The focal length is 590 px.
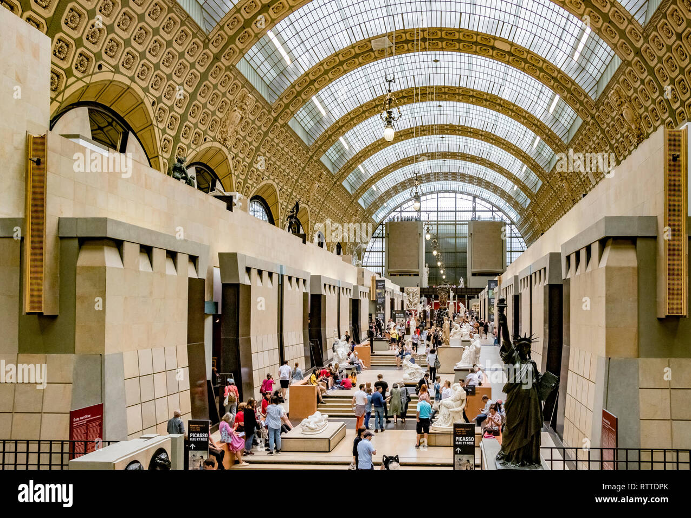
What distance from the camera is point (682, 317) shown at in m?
10.5

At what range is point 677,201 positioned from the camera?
10.2m

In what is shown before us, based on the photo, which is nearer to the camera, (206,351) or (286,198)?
(206,351)

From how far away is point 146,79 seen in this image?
21658 millimetres

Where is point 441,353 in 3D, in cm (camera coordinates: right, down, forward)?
(427, 419, 2642)

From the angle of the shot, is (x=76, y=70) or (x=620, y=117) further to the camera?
(x=620, y=117)

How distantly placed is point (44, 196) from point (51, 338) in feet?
8.17

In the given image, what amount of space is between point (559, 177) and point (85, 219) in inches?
1614

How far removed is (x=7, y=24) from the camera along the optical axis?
1087 centimetres

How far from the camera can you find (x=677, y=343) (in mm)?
10548

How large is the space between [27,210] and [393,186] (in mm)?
63868

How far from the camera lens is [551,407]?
15.8 m

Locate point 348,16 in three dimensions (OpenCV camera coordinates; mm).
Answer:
(175, -13135, 32126)

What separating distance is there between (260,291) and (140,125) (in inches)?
339

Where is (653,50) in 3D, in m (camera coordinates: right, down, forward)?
(11.67, -7.92, 22.53)

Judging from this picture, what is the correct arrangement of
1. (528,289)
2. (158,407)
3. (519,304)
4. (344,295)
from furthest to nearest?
(344,295) → (519,304) → (528,289) → (158,407)

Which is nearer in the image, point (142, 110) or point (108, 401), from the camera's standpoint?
point (108, 401)

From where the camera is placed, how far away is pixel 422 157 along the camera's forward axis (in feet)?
214

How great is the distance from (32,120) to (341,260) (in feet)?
94.6

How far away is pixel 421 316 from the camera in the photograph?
58.7 meters

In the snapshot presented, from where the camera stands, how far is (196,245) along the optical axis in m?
15.1

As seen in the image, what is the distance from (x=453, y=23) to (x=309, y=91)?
901 centimetres

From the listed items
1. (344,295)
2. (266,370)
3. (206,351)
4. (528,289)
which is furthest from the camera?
(344,295)
